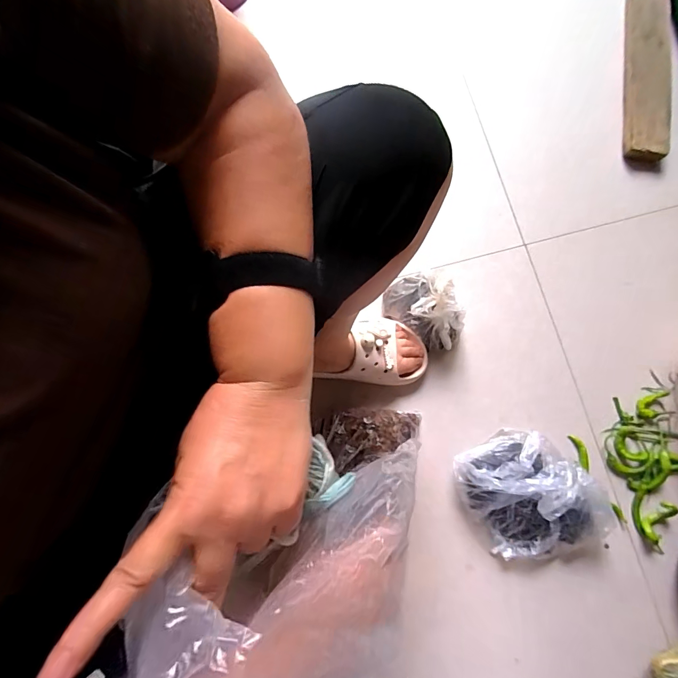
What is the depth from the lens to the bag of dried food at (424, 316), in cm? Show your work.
Edge pixels: (381, 311), (464, 311)
True size across the view: about 13.2 cm
Size in the image = 464 - 381 = 83 px
Focal length: about 380 px
Depth = focal length * true size / size in the image = 380 * 13.2 / 83 = 60.4 cm
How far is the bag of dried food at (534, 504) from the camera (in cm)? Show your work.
Edge pixels: (498, 432), (568, 554)
True size across the view: about 20.7 cm
Size in the image = sqrt((568 - 498)^2 + (554 - 432)^2) = 141 px
Depth = focal length * true size / size in the image = 380 * 20.7 / 141 = 55.8 cm
